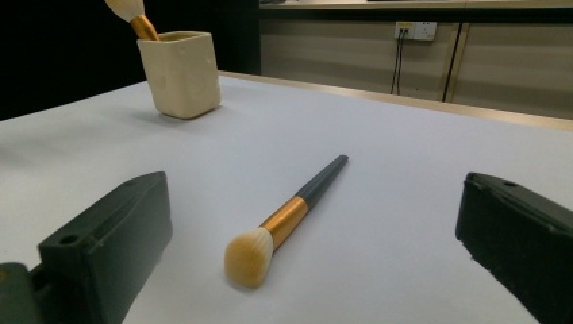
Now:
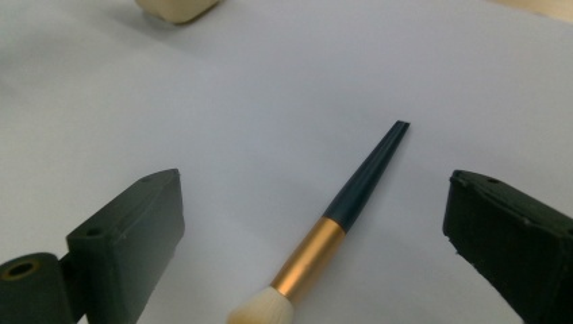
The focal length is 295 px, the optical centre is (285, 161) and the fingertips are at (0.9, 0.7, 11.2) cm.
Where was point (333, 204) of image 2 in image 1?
[300, 190]
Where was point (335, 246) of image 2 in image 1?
[303, 213]
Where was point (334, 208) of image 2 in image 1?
[301, 192]
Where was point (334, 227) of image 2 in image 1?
[301, 201]
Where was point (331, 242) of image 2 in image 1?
[300, 209]
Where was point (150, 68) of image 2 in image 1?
[164, 141]
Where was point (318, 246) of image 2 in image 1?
[291, 209]
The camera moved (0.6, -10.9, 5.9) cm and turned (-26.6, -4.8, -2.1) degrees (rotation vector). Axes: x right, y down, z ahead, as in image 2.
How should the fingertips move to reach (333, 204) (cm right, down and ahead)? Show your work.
Same point in image 1: (300, 190)
Lens distortion: small
Corrected for the turn = (300, 190) rotated by (26.6, 4.8, 2.1) degrees = (329, 49)
Disparity in y = 49 - 204 = -155 px
Pixels from centre = 49 - 161 = -112 px
Depth = (focal length · move down - pixels from centre · move ahead) / disparity = (295 · (-10.9) - (-112) · 5.9) / (-155) = (-3215.5 - (-660.8)) / (-155) = -2554.7 / (-155) = 16.5 cm
Right of the camera = (x - centre x) · depth / focal length = (333 - 285) · 16.5 / 295 = 2.7 cm
Down from the camera = (y - centre y) · depth / focal length = (204 - 161) · 16.5 / 295 = 2.4 cm
From the fingertips = (right, down, depth) - fingertips = (2.7, 2.4, 16.5) - (0.9, 0.7, 11.2) = (1.8, 1.7, 5.3) cm
Between the fingers? no
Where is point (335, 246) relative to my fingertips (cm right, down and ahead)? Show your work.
Same point in image 1: (303, 213)
Lens distortion: small
Corrected for the turn = (303, 213) rotated by (26.6, 4.8, 2.1) degrees = (330, 74)
Disparity in y = 74 - 246 = -172 px
Pixels from centre = 74 - 161 = -87 px
Depth = (focal length · move down - pixels from centre · move ahead) / disparity = (295 · (-10.9) - (-87) · 5.9) / (-172) = (-3215.5 - (-513.3)) / (-172) = -2702.2 / (-172) = 15.7 cm
Right of the camera = (x - centre x) · depth / focal length = (335 - 285) · 15.7 / 295 = 2.7 cm
Down from the camera = (y - centre y) · depth / focal length = (246 - 161) · 15.7 / 295 = 4.5 cm
From the fingertips = (right, down, depth) - fingertips = (2.7, 4.5, 15.7) - (0.9, 0.7, 11.2) = (1.8, 3.8, 4.5) cm
Between the fingers? no
